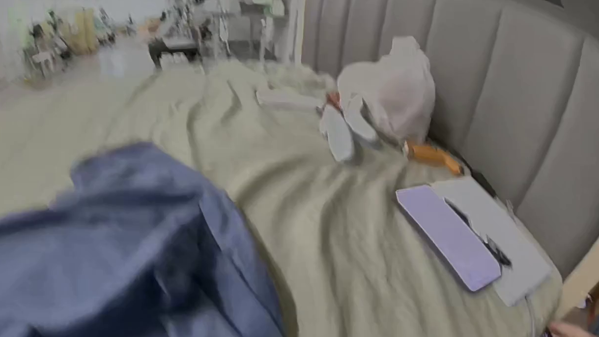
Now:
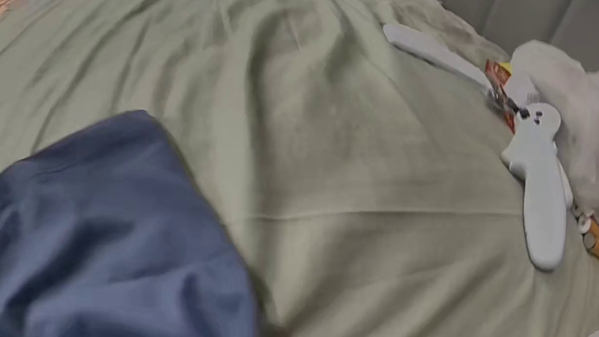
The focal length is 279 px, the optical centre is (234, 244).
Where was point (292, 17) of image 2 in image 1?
[207, 101]
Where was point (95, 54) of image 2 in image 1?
[111, 126]
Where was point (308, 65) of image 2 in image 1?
[213, 120]
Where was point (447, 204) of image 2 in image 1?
[273, 149]
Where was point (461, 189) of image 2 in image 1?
[283, 145]
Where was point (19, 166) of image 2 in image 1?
[92, 159]
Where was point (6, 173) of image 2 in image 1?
[85, 162]
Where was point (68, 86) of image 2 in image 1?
[102, 137]
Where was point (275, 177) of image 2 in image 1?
[199, 151]
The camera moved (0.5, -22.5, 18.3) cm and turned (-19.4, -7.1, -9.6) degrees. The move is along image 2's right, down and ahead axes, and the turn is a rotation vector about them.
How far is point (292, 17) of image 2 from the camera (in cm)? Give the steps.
In image 1: (207, 101)
Lens distortion: too large to triangulate
Depth by eye ≈ 23.7 cm
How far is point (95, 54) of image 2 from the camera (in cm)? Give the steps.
In image 1: (111, 126)
Lens distortion: too large to triangulate
Depth by eye ≈ 20.8 cm
